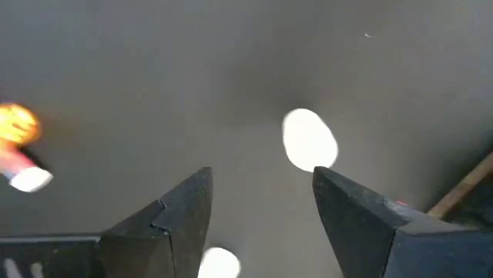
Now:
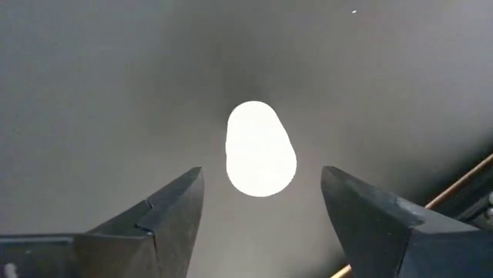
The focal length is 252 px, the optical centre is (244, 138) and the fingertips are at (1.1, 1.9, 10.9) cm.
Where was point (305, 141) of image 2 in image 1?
[347, 134]
